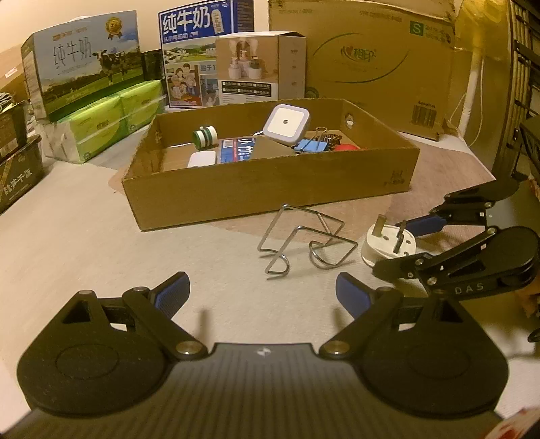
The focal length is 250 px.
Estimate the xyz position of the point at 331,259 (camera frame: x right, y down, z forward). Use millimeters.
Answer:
(62, 41, 219)

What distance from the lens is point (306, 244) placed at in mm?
234

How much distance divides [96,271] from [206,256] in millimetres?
115

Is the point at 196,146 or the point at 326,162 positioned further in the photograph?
the point at 196,146

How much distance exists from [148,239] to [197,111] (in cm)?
23.8

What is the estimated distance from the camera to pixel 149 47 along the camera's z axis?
3.821ft

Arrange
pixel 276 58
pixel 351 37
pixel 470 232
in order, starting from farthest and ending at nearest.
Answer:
pixel 351 37
pixel 276 58
pixel 470 232

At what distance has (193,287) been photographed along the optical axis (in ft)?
0.649

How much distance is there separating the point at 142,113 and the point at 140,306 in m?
0.540

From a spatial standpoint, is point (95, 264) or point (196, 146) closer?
point (95, 264)

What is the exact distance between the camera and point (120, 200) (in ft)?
0.962

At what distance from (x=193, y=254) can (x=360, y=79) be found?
0.466 m

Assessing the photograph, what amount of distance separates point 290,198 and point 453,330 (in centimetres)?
21.4

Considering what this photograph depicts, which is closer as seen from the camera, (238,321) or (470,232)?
(238,321)

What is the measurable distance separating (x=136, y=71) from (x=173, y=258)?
0.524 meters

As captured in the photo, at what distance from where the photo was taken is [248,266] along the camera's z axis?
215 mm

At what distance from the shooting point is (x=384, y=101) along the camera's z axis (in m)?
0.449

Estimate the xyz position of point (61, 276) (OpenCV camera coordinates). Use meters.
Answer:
(-0.212, 0.065, 0.195)

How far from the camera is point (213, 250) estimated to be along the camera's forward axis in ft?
0.753

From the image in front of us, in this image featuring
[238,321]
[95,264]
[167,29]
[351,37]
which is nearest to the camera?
[238,321]

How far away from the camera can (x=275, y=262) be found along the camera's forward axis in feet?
0.716

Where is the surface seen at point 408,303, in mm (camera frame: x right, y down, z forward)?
(56, 35, 81)

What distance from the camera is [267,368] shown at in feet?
0.174
